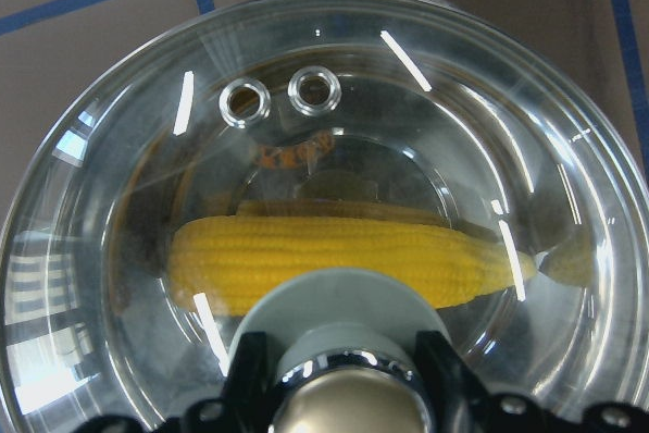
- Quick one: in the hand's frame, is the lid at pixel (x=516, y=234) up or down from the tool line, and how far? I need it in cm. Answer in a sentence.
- The TCP, moving up or down in the gripper frame to center on the lid at pixel (x=516, y=234), needs to go 2.5 cm up.
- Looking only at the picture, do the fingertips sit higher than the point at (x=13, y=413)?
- Yes.
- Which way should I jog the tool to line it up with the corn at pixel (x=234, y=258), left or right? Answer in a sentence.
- To grasp the corn at pixel (x=234, y=258), the jaws have to slide left.
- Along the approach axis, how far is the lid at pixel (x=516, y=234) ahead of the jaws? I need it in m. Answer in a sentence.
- In the pointing direction, the distance still to close between the jaws and the lid at pixel (x=516, y=234) is 0.064 m.
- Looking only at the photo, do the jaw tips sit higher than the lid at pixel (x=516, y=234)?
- No.
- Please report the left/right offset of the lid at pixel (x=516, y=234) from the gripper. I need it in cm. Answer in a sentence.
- Measured sideways from the fingers, the position of the lid at pixel (x=516, y=234) is 8.2 cm right.
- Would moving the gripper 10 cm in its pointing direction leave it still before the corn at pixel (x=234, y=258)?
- No
